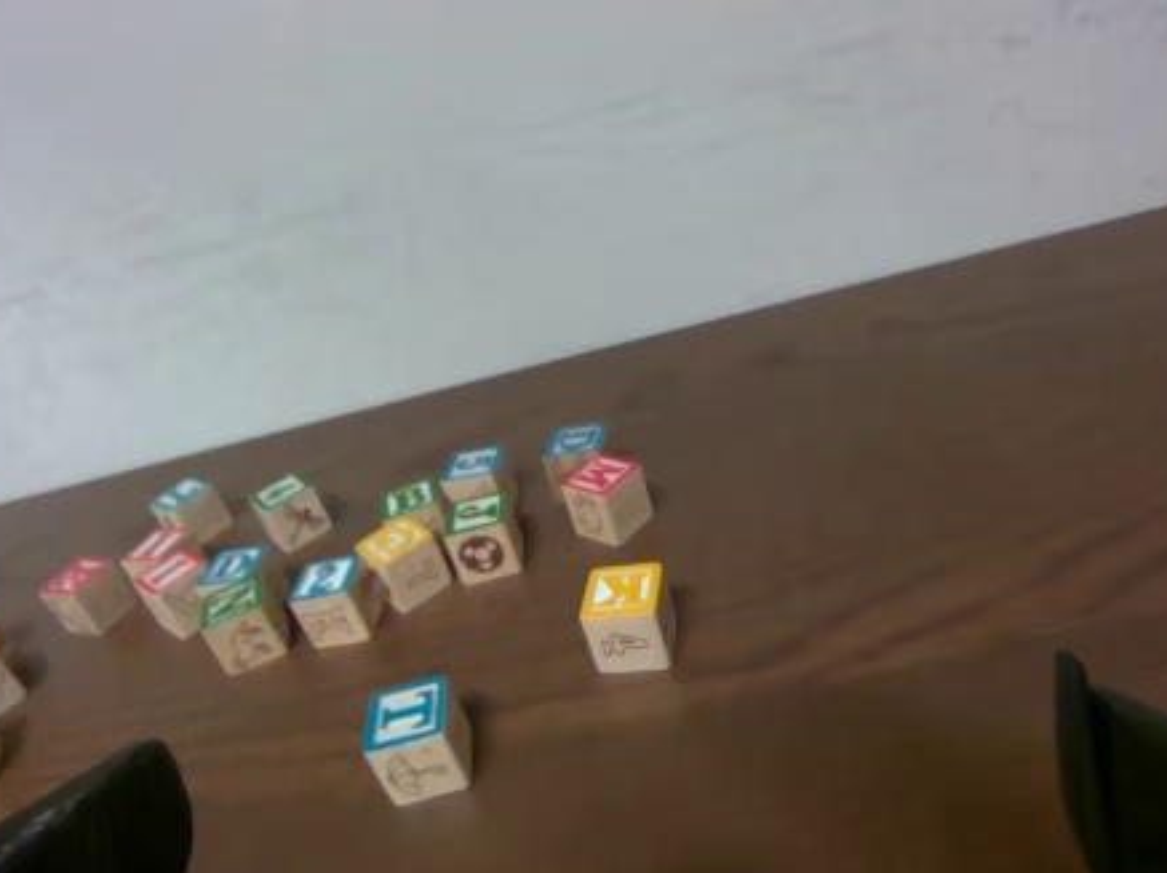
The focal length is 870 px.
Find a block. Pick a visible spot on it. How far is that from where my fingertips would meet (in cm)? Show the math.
Where the fingertips would meet: pixel (593, 795), depth ≈ 9.5 cm
Block: pixel (417, 722), depth ≈ 30.7 cm
Ahead = object depth - fingertip depth = 30.7 - 9.5 = 21.2 cm
Right of the fingertips ≈ -6.3 cm
Down from the fingertips ≈ 5.2 cm
Distance = sqrt(ahead^2 + right^2 + down^2) = sqrt(21.2^2 + (-6.3)^2 + 5.2^2) = 22.7 cm
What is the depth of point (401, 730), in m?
0.307
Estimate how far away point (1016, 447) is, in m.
0.405
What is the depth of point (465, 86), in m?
0.536
